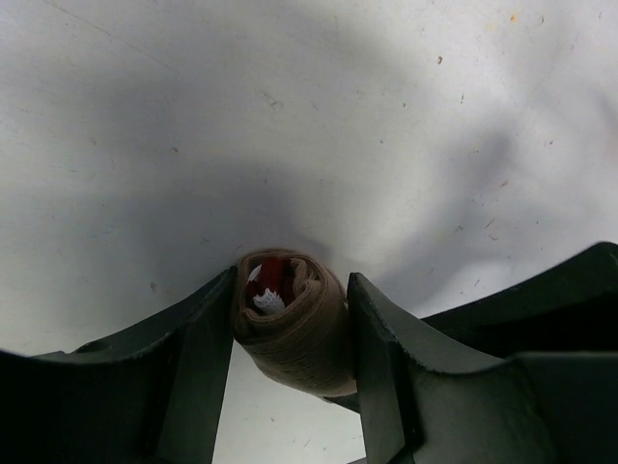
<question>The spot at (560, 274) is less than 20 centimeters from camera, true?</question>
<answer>Yep.</answer>
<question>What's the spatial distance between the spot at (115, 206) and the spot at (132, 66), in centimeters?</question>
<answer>Around 4 centimeters.</answer>
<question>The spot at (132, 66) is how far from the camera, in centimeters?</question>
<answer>It's about 10 centimeters away.</answer>
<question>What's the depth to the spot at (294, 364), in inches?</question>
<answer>Close to 5 inches.</answer>
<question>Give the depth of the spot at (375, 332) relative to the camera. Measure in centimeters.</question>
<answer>The depth is 9 centimeters.</answer>
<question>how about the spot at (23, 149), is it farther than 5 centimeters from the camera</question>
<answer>Yep.</answer>
